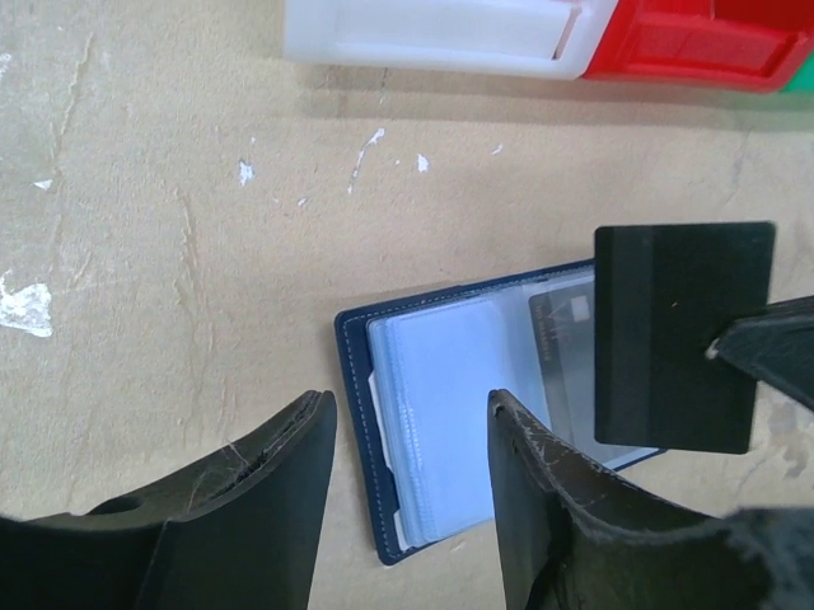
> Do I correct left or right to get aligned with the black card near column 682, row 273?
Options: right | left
right
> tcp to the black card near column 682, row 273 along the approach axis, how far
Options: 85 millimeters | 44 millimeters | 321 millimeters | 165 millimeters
44 millimeters
